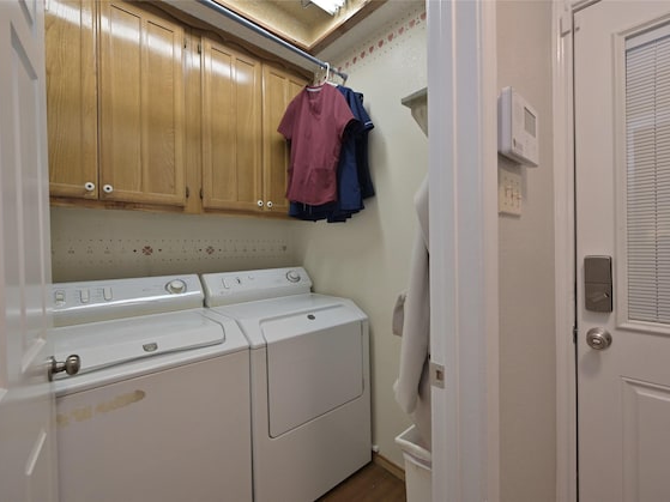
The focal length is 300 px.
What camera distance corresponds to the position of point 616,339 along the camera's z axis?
3.16 feet

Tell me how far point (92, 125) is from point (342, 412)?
6.15 feet

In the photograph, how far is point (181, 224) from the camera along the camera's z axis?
2.03 metres

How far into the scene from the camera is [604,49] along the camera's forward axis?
0.97 meters

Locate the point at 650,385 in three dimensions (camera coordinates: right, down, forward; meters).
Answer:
(1.03, 0.44, 0.90)

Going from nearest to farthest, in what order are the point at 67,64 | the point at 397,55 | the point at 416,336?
the point at 416,336, the point at 67,64, the point at 397,55

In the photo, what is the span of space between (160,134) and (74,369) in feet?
4.03

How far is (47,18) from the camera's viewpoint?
1313 mm

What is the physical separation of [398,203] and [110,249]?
1.67 metres

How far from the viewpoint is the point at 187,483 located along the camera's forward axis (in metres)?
1.18

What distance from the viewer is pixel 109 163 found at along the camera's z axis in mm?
1466

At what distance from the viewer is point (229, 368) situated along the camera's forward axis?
50.1 inches

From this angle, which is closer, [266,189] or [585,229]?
[585,229]

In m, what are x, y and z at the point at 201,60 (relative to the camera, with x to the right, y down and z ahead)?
(-0.74, -1.07, 1.72)

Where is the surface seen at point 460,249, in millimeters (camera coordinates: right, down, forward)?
(295, -3, 669)

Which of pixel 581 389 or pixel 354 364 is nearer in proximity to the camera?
pixel 581 389

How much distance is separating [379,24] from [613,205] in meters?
1.60

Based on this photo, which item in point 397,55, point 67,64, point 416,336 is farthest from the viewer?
point 397,55

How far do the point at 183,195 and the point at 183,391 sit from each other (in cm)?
101

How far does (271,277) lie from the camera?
2063 mm

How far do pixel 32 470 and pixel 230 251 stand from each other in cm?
165

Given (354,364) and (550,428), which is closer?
(550,428)

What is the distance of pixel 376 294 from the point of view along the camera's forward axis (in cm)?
184
